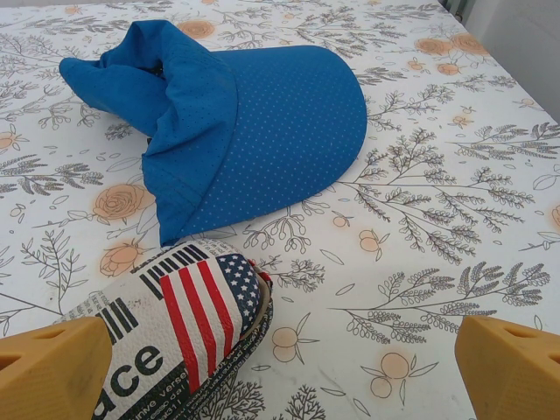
camera distance: the blue cap at <255, 122> less than the flag-printed pouch at <176, 332>? True or false?
False.
camera distance: the spot at <259, 103> less than the spot at <433, 346>? True or false?
False.
camera distance: the spot at <47, 388> less than the spot at <350, 366>? True or false?
True.
camera distance: the spot at <363, 343> less than the spot at <63, 263>? True or false?
True.
From the camera, how far is the spot at <346, 283>, in mm?
Judging by eye, the spot at <346, 283> is 168 mm from the camera.
I'm wondering how far the flag-printed pouch at <176, 332> is from the blue cap at <255, 122>. Measure in mm.
The direct distance between the blue cap at <255, 122> and the flag-printed pouch at <176, 332> works out to 113 mm.
